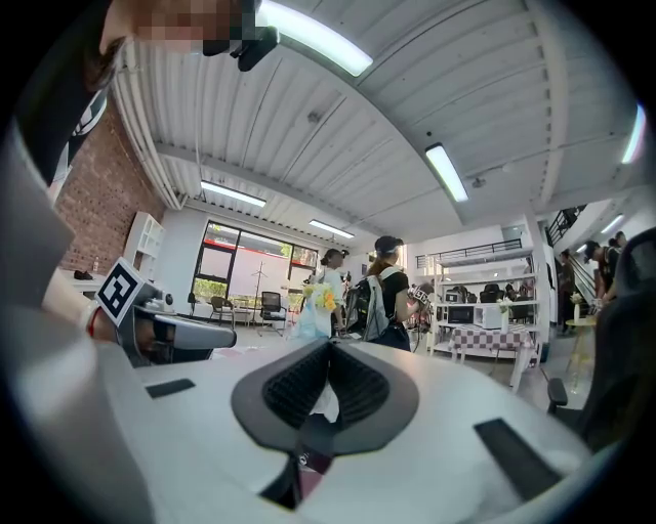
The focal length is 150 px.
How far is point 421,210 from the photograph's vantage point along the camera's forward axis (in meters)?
2.855

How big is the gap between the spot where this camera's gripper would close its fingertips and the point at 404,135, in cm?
208.1

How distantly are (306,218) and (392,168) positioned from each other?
8.070 feet

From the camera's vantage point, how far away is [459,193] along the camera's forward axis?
172.8 centimetres

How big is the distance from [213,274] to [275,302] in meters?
1.898

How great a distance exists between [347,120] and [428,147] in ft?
3.097

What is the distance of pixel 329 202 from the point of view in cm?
313.9

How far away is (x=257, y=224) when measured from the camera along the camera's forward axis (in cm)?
407.6

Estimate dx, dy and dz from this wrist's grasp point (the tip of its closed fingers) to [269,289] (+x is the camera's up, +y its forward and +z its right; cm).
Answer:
(-89.4, 417.6, -171.0)

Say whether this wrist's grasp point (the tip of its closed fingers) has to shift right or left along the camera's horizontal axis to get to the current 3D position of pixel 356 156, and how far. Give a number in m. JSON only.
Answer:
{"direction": "right", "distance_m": 0.399}

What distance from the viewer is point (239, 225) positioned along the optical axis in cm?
403.1

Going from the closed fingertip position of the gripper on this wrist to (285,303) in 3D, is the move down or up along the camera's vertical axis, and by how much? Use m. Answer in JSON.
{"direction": "down", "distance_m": 1.277}

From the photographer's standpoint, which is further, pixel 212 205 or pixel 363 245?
pixel 363 245

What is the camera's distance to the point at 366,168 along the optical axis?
212.3 cm

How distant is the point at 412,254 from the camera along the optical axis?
23.480 ft

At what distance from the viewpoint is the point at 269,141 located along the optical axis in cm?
175.8

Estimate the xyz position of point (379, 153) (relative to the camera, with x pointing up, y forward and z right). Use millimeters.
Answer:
(1407, 1810, 699)

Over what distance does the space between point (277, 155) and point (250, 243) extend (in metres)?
2.875

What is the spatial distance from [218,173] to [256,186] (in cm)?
69.4

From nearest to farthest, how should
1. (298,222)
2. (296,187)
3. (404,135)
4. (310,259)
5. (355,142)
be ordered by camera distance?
(404,135)
(355,142)
(296,187)
(298,222)
(310,259)

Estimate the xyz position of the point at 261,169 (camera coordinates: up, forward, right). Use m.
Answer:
(1.471, 2.285, -1.113)

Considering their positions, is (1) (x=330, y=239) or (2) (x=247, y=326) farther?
(1) (x=330, y=239)

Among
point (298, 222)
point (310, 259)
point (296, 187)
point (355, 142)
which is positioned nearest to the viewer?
point (355, 142)

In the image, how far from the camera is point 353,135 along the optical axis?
161.2cm

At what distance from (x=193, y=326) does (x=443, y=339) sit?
4250mm

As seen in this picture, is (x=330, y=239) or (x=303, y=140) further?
(x=330, y=239)

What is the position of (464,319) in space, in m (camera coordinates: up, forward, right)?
(-0.835, 1.558, 1.798)
